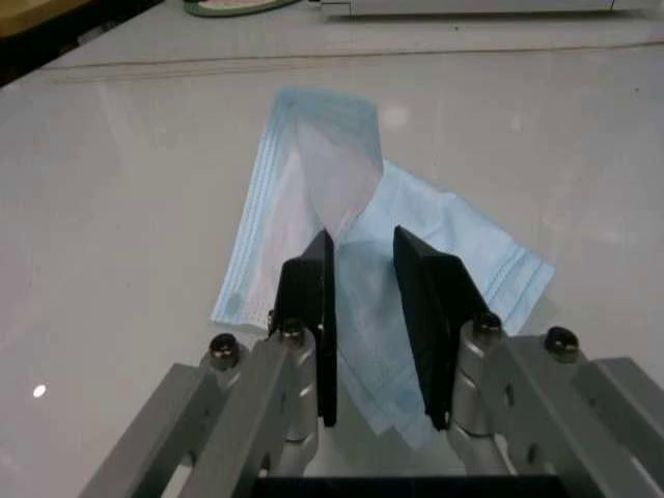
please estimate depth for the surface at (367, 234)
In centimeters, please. Depth: 15.7 cm.
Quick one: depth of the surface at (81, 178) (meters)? Depth: 0.226 m.
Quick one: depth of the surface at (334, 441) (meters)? Estimated at 0.116 m.
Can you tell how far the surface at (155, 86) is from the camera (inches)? It's about 12.3 in away.
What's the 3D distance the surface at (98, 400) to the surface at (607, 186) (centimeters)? Around 24.1 cm.
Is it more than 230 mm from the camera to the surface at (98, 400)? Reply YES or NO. NO
